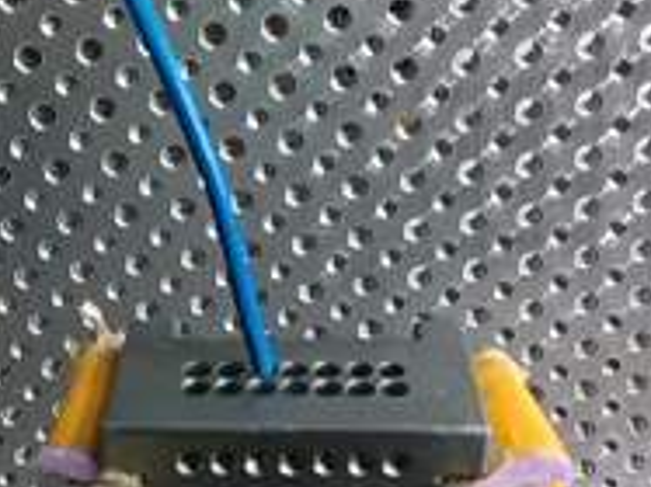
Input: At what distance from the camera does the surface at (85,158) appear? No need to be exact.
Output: The camera is 0.35 metres from the surface at (85,158).
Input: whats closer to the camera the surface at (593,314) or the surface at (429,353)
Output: The surface at (429,353) is in front.
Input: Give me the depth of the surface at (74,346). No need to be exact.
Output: Approximately 0.39 metres.
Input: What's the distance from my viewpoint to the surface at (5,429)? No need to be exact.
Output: About 0.40 metres.
